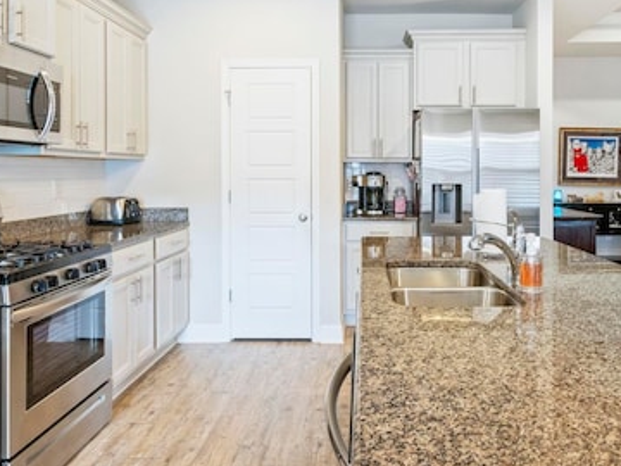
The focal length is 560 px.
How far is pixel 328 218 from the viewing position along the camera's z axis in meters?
4.06

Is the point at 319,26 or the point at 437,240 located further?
the point at 319,26

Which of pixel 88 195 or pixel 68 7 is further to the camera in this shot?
pixel 88 195

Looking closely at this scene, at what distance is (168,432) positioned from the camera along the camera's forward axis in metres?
2.83

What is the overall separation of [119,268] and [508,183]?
2.72 meters

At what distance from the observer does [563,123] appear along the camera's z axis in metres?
6.51

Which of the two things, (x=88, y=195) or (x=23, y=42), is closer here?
(x=23, y=42)

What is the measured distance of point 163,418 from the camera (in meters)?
2.98

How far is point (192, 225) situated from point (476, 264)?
2.54m

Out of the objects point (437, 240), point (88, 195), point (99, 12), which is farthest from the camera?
point (88, 195)

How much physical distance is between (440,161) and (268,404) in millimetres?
2121

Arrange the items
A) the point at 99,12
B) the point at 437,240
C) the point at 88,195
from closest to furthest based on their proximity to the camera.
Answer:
the point at 437,240
the point at 99,12
the point at 88,195

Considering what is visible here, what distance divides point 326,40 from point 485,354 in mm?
3294

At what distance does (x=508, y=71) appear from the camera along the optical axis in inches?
172

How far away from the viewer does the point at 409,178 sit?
494cm

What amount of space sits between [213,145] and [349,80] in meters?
1.38

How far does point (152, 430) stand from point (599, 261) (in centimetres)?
218

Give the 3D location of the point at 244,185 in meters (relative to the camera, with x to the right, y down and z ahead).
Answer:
(-0.48, -0.35, 4.09)

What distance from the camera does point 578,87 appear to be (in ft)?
21.2

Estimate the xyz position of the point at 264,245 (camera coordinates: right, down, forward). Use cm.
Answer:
(-32, 8, 412)

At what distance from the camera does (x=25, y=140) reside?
2.56 m

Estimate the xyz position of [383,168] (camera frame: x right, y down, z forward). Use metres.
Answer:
(0.67, -0.60, 5.00)

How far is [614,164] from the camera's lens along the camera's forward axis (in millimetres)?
6455
